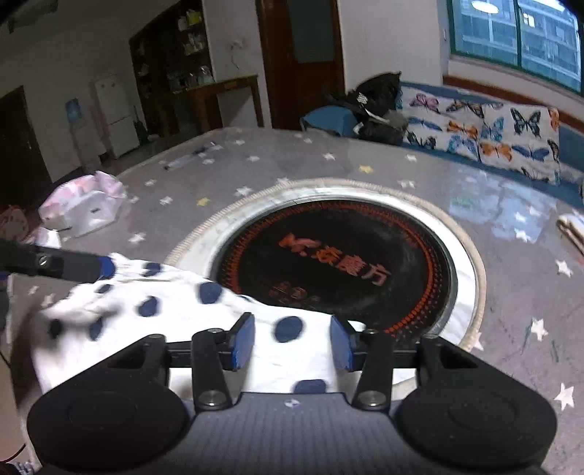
[INFO] farther item, the surface at (x=388, y=164) vs the surface at (x=169, y=360): the surface at (x=388, y=164)
[INFO] farther item, the surface at (x=171, y=50) vs the surface at (x=347, y=161): the surface at (x=171, y=50)
[INFO] farther item, the surface at (x=407, y=297) vs the surface at (x=499, y=103): the surface at (x=499, y=103)
[INFO] the surface at (x=407, y=297) distance from the surface at (x=169, y=360): 7.5in
[INFO] camera-to-surface at (x=231, y=64) distance: 96.4in
